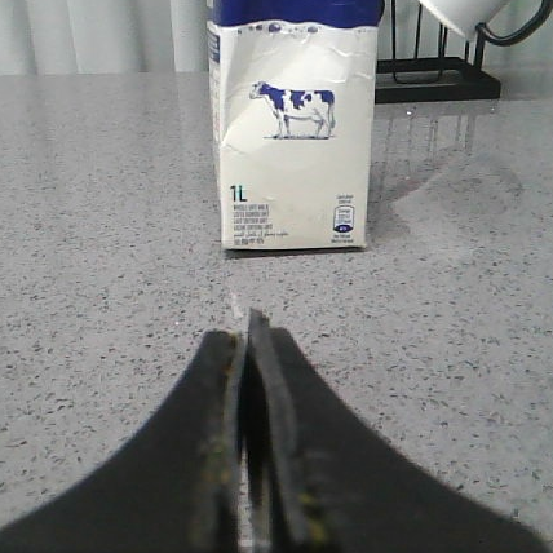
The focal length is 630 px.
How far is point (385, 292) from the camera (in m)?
0.29
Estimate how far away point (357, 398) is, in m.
0.23
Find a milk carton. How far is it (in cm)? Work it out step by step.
Pixel: (295, 8)
Endpoints: (212, 96), (372, 96)
Size in pixels = 372 - 212 = 160 px
Real size ≈ 7.2 cm
Distance = focal length * real size / size in pixels = 630 * 7.2 / 160 = 28.4 cm
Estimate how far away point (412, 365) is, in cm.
24.2
